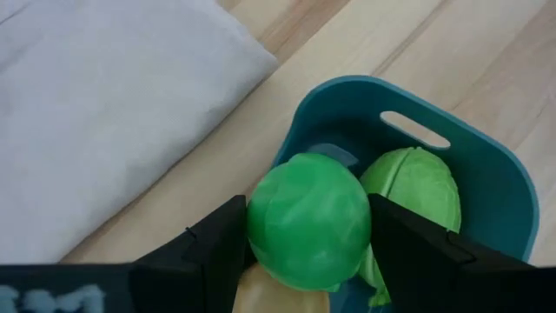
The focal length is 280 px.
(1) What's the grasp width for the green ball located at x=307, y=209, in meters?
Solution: 0.038 m
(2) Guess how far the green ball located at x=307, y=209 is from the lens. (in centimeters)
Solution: 8.0 cm
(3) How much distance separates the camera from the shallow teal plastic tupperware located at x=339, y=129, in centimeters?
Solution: 14.8 cm
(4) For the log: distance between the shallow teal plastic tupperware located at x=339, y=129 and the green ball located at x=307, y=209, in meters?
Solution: 0.077 m
